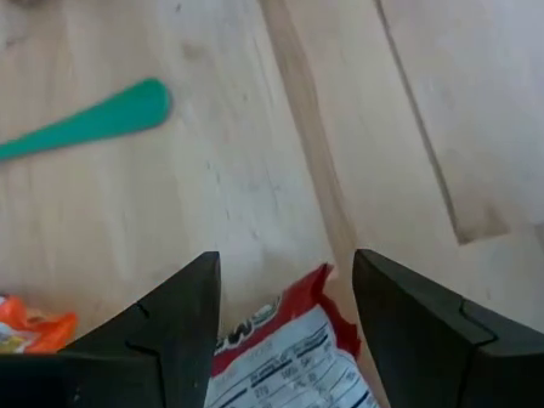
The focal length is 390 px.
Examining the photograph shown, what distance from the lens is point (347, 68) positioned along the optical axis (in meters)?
0.157

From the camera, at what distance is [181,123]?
0.165 m

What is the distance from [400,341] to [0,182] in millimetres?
182

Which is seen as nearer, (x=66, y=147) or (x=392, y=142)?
(x=392, y=142)

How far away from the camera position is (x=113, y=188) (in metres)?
0.167

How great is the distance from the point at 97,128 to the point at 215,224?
0.068m

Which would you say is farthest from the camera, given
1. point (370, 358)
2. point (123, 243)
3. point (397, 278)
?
point (123, 243)

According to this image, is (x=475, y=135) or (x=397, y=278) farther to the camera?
(x=475, y=135)

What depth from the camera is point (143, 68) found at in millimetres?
171

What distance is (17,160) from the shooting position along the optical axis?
0.578ft

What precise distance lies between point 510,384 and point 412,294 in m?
0.027

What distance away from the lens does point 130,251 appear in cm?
16.3

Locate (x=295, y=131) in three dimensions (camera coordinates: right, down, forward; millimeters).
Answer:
(9, -28, 157)

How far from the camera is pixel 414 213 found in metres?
0.147

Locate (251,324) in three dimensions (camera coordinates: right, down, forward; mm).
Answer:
(-7, 39, 127)

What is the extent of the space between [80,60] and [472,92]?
6.50 inches

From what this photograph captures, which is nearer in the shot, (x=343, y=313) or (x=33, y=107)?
(x=343, y=313)

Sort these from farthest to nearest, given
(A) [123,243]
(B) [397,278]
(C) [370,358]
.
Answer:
(A) [123,243], (C) [370,358], (B) [397,278]

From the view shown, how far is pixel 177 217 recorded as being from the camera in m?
0.162

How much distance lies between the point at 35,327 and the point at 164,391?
11.6cm

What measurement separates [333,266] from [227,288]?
0.042m

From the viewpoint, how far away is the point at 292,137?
0.517ft

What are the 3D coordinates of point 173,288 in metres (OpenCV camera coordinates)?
(-0.020, 0.017, 0.081)
